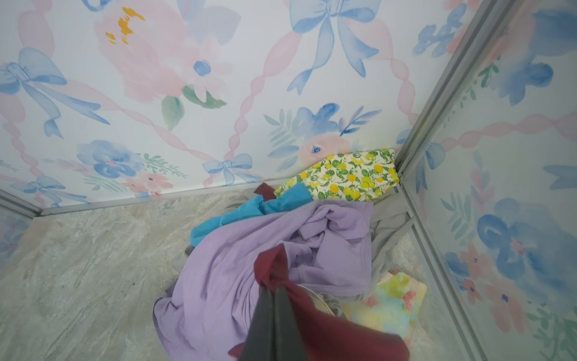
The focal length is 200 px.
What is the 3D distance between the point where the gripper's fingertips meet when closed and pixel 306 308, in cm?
1.6

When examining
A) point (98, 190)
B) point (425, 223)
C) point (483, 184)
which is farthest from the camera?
point (98, 190)

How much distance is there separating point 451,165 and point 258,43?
0.471 meters

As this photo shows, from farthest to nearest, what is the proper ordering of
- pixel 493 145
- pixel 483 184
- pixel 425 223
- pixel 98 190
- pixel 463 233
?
pixel 98 190 → pixel 425 223 → pixel 463 233 → pixel 483 184 → pixel 493 145

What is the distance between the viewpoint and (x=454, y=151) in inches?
17.05

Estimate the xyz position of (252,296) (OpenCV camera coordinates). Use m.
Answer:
(-0.036, 0.181, 0.337)

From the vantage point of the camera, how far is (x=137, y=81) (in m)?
0.384

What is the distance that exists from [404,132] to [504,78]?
204 millimetres

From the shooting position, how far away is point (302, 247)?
0.405 metres

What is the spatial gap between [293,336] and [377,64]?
453 mm

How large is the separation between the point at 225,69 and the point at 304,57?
0.146 meters

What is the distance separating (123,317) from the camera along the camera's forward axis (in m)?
0.465

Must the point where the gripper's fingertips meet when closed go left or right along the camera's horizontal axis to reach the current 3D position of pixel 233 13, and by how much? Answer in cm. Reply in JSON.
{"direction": "left", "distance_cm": 6.1}

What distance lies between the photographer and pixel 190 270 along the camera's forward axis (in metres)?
0.382

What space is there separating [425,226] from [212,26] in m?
0.649

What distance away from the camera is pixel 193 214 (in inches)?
23.23

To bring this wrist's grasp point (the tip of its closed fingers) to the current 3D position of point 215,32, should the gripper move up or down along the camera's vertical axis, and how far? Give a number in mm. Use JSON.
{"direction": "up", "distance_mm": 278}

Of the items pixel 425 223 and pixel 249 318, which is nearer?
pixel 249 318

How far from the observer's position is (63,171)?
21.77 inches

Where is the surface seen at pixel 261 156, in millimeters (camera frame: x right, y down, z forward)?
(-36, -62, 561)

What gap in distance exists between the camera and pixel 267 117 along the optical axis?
465 mm

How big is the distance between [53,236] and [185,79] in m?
0.631

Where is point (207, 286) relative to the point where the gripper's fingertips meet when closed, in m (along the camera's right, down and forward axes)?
(-0.115, 0.125, 0.262)

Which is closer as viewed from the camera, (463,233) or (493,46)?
(493,46)

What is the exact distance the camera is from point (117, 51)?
344mm

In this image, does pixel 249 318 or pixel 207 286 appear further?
pixel 207 286

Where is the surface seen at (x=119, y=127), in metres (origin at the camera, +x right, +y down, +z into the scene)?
(-0.352, -0.113, 0.461)
